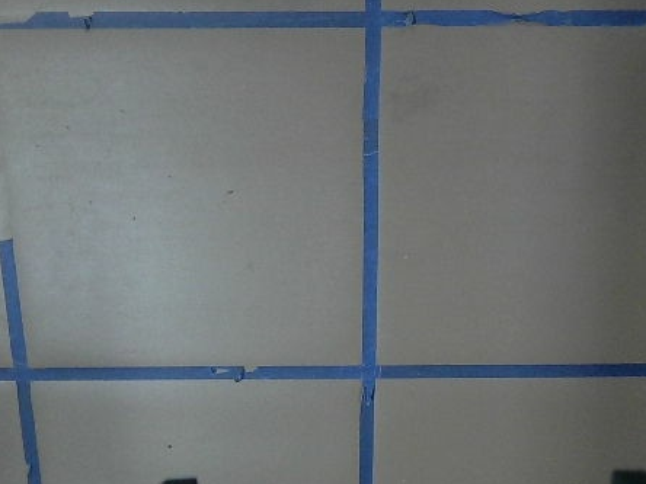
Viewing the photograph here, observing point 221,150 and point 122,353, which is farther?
point 122,353

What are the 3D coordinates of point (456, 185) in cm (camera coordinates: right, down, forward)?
(8.8, -3.8, 44.6)

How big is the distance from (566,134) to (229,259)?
9.39 inches

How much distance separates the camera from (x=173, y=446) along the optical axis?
496 millimetres

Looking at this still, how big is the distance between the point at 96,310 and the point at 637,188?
14.80 inches

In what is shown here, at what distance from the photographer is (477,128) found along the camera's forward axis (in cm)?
43.6

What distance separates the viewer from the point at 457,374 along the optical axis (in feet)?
1.567

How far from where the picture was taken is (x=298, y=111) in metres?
0.436

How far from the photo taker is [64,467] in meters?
0.501

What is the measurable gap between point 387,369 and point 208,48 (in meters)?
0.248

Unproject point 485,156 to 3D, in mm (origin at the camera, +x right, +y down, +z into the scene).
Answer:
(107, -56, 441)

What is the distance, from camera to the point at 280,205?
1.480ft

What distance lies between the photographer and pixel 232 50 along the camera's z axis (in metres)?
0.428

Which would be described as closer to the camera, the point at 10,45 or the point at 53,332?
the point at 10,45

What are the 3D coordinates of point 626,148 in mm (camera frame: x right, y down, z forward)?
(199, -61, 437)

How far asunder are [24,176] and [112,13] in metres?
0.121

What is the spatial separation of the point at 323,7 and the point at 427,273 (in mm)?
186

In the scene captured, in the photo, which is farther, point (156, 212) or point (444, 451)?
point (444, 451)

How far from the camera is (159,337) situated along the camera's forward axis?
1.558 ft

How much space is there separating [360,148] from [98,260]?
0.629 ft

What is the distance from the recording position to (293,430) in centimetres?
49.1
